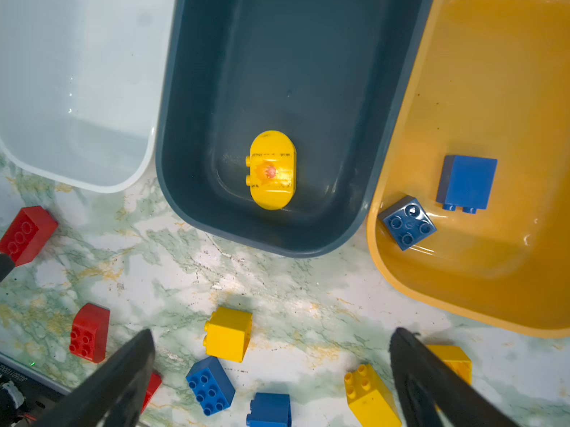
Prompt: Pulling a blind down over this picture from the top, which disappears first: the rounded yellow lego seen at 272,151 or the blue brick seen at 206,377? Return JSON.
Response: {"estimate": "the rounded yellow lego"}

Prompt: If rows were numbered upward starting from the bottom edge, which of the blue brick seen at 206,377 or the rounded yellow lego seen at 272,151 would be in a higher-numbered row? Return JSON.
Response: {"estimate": "the rounded yellow lego"}

